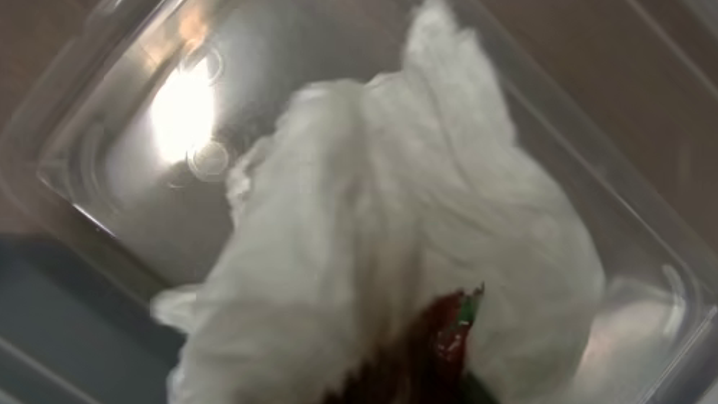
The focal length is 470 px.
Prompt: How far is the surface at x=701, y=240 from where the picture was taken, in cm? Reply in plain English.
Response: The camera's distance to the surface at x=701, y=240 comes out to 23.9 centimeters.

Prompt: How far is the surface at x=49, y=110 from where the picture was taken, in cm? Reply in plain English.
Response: The camera's distance to the surface at x=49, y=110 comes out to 20.1 centimeters.

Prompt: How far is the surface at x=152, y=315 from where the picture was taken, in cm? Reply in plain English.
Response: The camera's distance to the surface at x=152, y=315 comes out to 20.8 centimeters.

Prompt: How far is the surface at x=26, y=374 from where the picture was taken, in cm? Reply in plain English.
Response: The camera's distance to the surface at x=26, y=374 comes out to 20.6 centimeters.

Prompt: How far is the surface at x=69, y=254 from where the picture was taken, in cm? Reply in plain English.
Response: The camera's distance to the surface at x=69, y=254 comes out to 20.4 centimeters.

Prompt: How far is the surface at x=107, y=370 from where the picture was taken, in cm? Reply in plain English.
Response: The camera's distance to the surface at x=107, y=370 comes out to 20.9 centimeters.

